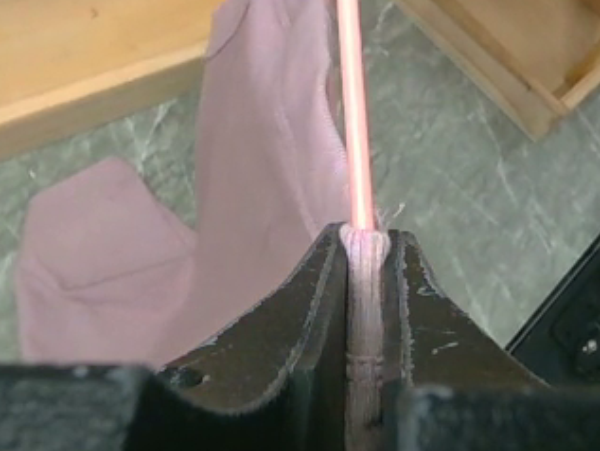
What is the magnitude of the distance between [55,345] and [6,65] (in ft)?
0.765

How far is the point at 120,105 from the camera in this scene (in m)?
0.617

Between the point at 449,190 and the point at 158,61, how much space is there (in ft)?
0.933

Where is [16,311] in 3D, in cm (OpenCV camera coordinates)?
(-19.7, 5.9, 55.8)

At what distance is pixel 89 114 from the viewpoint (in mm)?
607

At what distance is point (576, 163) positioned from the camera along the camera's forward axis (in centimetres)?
74.1

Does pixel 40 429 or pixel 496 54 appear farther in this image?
pixel 496 54

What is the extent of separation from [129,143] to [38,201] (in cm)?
8.4

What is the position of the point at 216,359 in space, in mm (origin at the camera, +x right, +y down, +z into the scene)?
(-9, 14, 85)

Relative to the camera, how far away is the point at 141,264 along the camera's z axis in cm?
58.9

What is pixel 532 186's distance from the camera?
715 mm

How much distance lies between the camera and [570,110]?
0.699 meters

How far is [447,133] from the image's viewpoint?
714 mm

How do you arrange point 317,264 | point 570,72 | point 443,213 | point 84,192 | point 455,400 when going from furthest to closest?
point 570,72 > point 443,213 > point 84,192 > point 317,264 > point 455,400

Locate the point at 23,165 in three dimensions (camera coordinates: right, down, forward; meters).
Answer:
(-0.210, -0.047, 0.600)

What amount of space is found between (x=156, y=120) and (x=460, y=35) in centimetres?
31.1

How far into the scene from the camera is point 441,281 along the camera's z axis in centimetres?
64.9

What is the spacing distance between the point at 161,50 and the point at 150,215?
0.156m

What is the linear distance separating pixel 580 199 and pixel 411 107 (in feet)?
0.645

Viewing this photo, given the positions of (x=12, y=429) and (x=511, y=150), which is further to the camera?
(x=511, y=150)

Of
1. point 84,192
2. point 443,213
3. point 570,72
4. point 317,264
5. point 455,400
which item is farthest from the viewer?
point 570,72

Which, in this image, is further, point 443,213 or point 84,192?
point 443,213

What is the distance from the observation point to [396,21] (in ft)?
2.472
